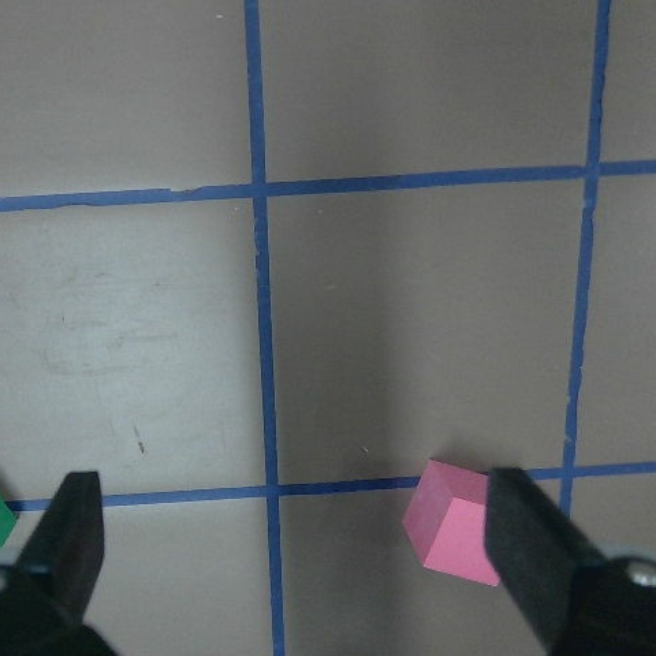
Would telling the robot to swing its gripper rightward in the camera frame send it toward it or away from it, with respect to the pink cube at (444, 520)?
Toward it
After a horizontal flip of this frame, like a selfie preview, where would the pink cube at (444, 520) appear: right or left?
Left
